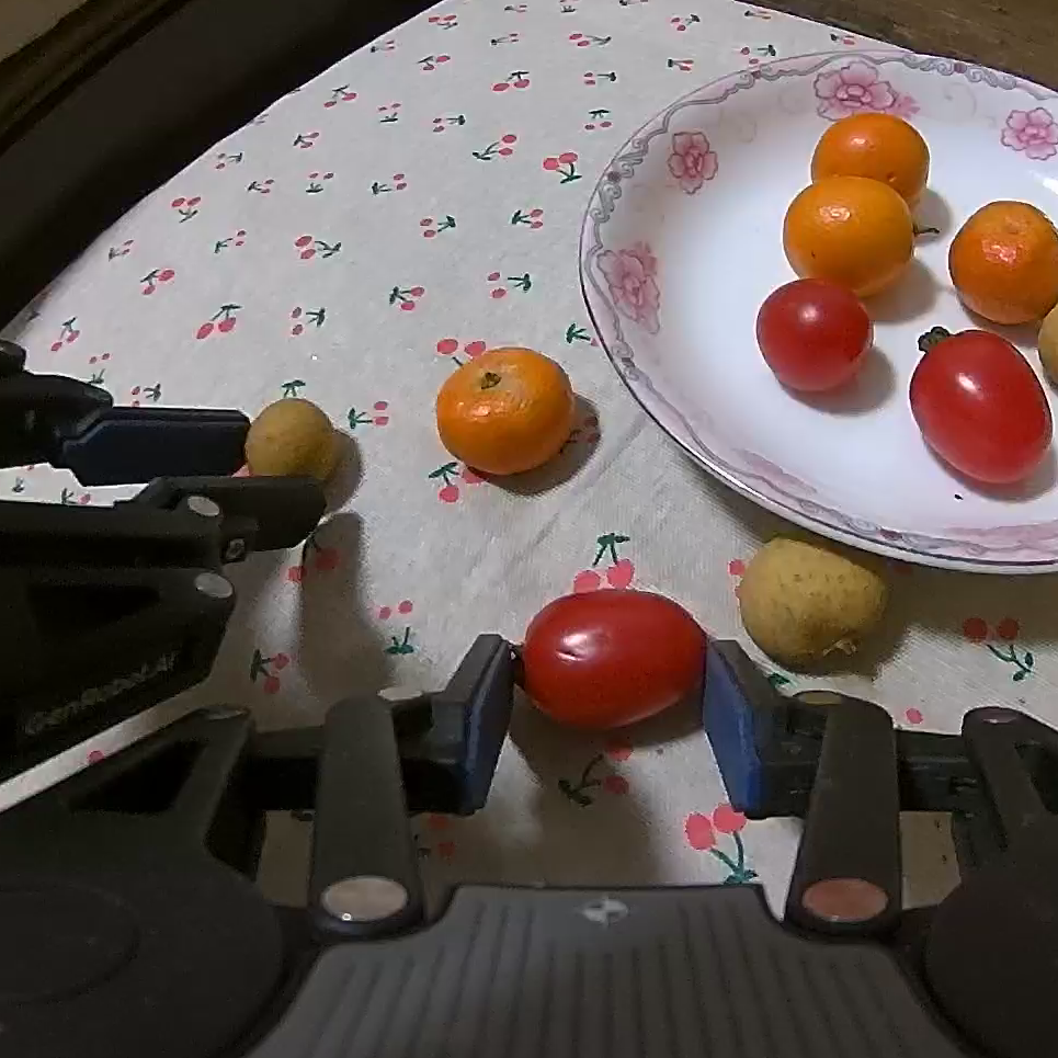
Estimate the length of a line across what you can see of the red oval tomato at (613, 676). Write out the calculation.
Actual size ≈ 2.5 cm
Edge pixels: (613, 590), (613, 727)
Size in pixels = 727 - 590 = 137 px
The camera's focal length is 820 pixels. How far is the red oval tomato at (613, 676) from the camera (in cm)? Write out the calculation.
Distance = focal length · actual size / size in pixels = 820 · 2.5 / 137 = 15.0 cm
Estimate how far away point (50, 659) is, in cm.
9.2
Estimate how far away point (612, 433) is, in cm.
21.1
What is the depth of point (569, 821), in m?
0.16
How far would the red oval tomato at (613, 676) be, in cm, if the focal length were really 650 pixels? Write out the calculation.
Distance = focal length · actual size / size in pixels = 650 · 2.5 / 137 = 11.9 cm
